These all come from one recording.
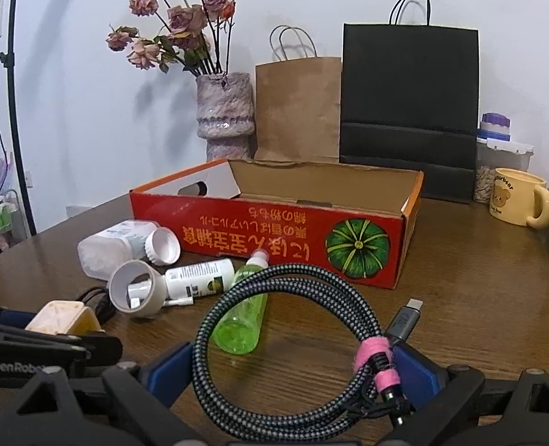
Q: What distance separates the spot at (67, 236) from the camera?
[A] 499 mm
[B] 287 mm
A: [A] 499 mm
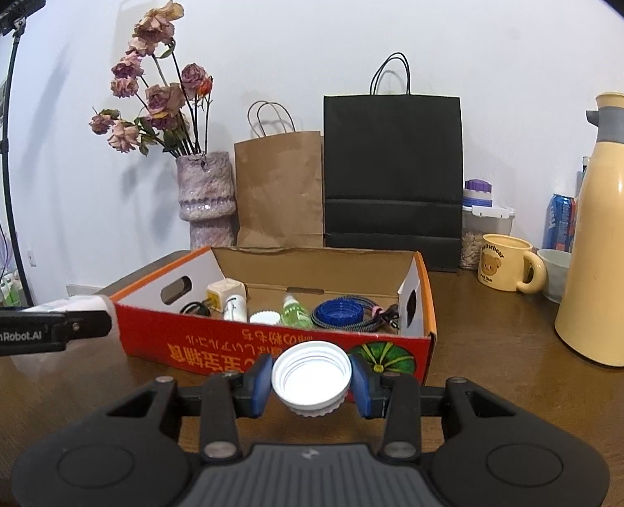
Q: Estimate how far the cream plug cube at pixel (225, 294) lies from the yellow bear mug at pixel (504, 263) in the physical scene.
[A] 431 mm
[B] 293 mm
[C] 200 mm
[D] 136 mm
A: [A] 431 mm
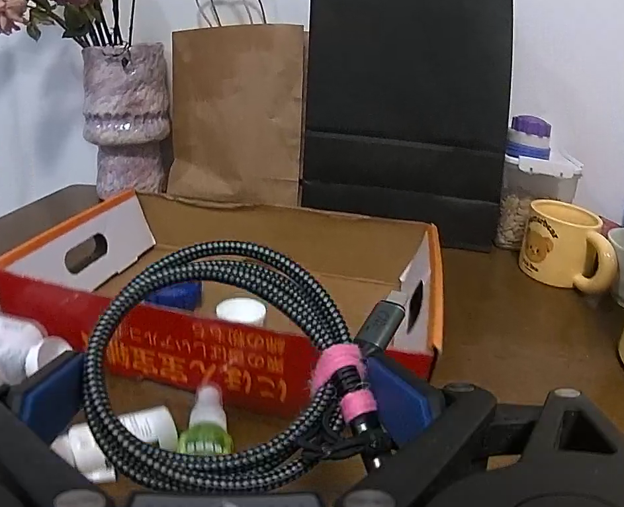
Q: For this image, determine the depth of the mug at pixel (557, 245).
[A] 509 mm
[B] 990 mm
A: [A] 509 mm
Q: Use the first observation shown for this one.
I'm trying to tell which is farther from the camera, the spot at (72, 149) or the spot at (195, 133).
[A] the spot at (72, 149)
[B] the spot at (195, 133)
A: [A] the spot at (72, 149)
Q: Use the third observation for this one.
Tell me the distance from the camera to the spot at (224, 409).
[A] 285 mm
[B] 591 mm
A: [A] 285 mm
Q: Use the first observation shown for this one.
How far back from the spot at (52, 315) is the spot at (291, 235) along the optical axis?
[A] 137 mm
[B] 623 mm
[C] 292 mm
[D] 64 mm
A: [A] 137 mm
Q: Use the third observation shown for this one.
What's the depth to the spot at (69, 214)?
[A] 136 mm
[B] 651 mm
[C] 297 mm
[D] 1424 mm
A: [B] 651 mm
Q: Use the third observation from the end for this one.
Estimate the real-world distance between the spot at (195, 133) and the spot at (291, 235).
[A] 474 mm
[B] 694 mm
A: [B] 694 mm
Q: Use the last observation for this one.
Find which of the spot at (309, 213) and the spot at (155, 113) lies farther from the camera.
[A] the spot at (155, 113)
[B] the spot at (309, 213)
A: [A] the spot at (155, 113)
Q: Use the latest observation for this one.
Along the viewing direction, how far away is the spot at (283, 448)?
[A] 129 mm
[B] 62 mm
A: [A] 129 mm
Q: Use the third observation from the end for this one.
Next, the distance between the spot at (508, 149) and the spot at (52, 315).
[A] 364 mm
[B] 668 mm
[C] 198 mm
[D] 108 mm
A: [B] 668 mm
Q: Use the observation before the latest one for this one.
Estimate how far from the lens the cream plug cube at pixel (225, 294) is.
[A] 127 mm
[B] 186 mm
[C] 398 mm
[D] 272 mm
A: [C] 398 mm
